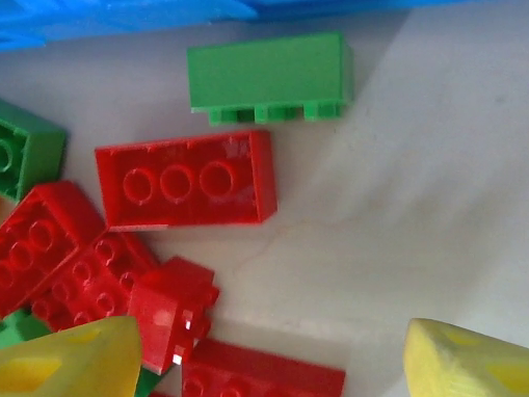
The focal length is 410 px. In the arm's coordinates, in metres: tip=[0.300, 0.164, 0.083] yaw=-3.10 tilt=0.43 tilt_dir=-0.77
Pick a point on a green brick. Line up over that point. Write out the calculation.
Green brick: at (269, 76)
Where the gripper would land: (324, 252)
Error right in the image ~ -0.011 m
Error up in the image ~ 0.062 m
Image right, in the arm's axes = (cos(yaw), sin(yaw)) = (cos(-3.10), sin(-3.10)) = (-0.999, -0.042)
Image up, in the arm's axes = (-sin(yaw), cos(yaw)) = (0.042, -0.999)
Move = error right * image right + error up * image up = -0.011 * (-0.999, -0.042) + 0.062 * (0.042, -0.999) = (0.014, -0.061) m
Goal = tip + move = (0.300, 0.164) + (0.014, -0.061) = (0.314, 0.103) m
Distance to move = sqrt(0.014**2 + (-0.061)**2) = 0.063 m
Already lined up (within 0.02 m)? 0.063 >= 0.02, so no
